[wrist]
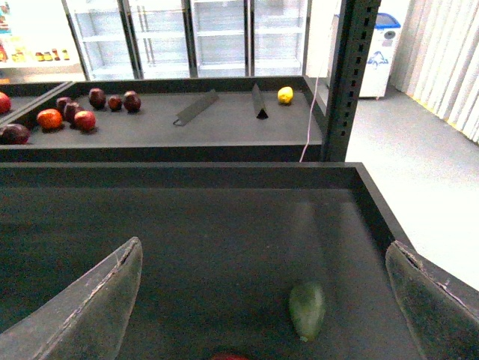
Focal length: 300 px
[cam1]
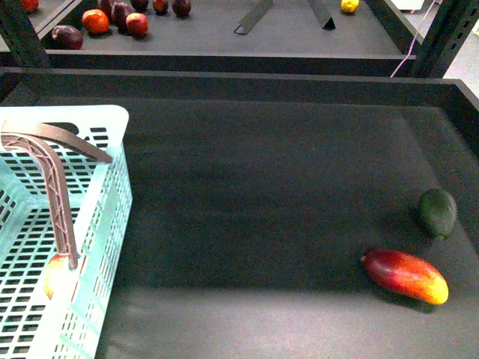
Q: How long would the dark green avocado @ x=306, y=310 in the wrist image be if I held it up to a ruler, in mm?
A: 88 mm.
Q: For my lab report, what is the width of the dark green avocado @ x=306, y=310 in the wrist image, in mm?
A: 57 mm.
